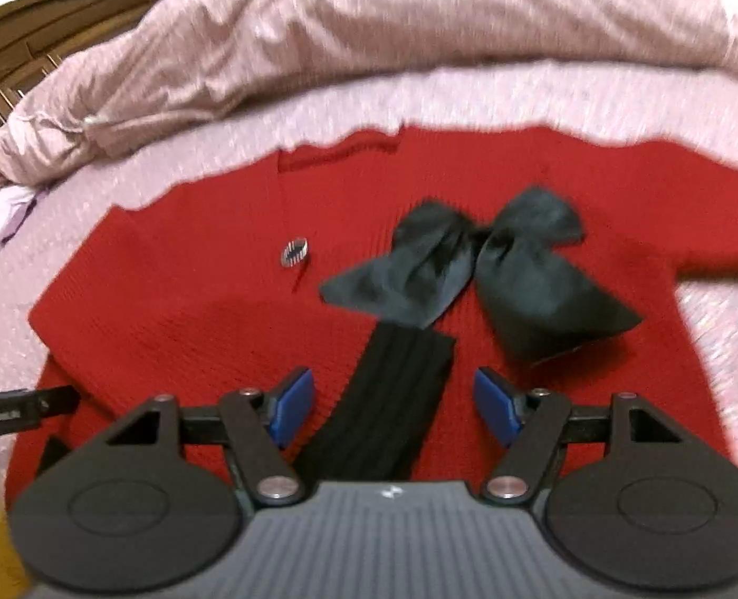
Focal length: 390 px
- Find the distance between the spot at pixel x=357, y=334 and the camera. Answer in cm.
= 20
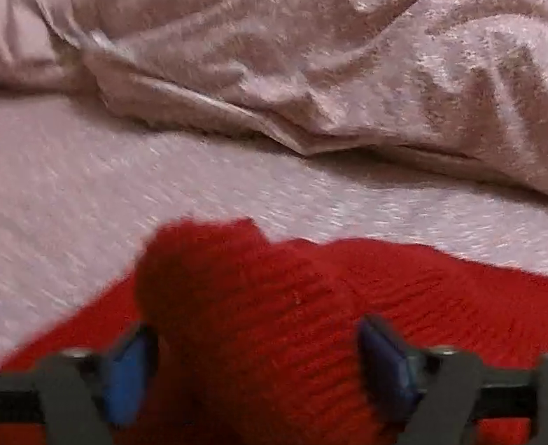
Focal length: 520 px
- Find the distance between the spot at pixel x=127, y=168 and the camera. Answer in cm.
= 50
